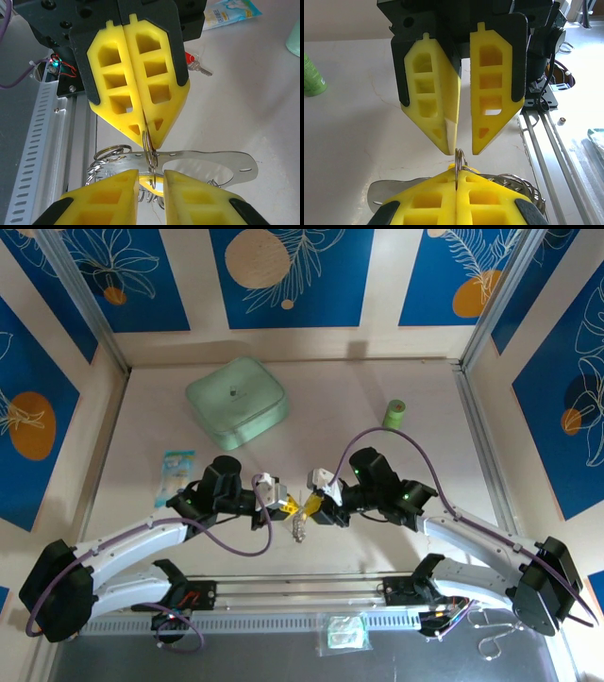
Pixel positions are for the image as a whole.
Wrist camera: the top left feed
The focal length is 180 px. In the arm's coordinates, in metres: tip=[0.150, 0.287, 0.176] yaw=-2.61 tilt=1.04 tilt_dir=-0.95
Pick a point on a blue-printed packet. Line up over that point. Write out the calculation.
Blue-printed packet: pixel (227, 12)
Where the gripper would land: (168, 209)
Offset right in the image ≈ 0.146 m
Offset up in the image ≈ 0.374 m
Image right, in the arm's axes = (cos(yaw), sin(yaw)) = (cos(-2.61), sin(-2.61)) = (-0.862, -0.507)
Image up, in the arm's axes = (-sin(yaw), cos(yaw)) = (0.507, -0.862)
Move = offset right × image right + offset up × image up = 0.146 × (-0.862, -0.507) + 0.374 × (0.507, -0.862) = (0.064, -0.396) m
Target = tip + move = (0.150, 0.287) + (0.064, -0.396) = (0.214, -0.109) m
Length of the move = √(0.064² + (-0.396)²) = 0.401 m
Lined up before the move (within 0.02 m)? 0.401 ≥ 0.02, so no
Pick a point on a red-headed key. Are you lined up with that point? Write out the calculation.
Red-headed key: pixel (189, 58)
Where the gripper would land: (168, 209)
Offset right in the image ≈ 0.054 m
Offset up in the image ≈ 0.262 m
Image right, in the arm's axes = (cos(yaw), sin(yaw)) = (cos(-2.61), sin(-2.61)) = (-0.862, -0.507)
Image up, in the arm's axes = (-sin(yaw), cos(yaw)) = (0.507, -0.862)
Move = offset right × image right + offset up × image up = 0.054 × (-0.862, -0.507) + 0.262 × (0.507, -0.862) = (0.086, -0.253) m
Target = tip + move = (0.150, 0.287) + (0.086, -0.253) = (0.236, 0.034) m
Length of the move = √(0.086² + (-0.253)²) = 0.267 m
Lined up (within 0.02 m)? 0.267 ≥ 0.02, so no
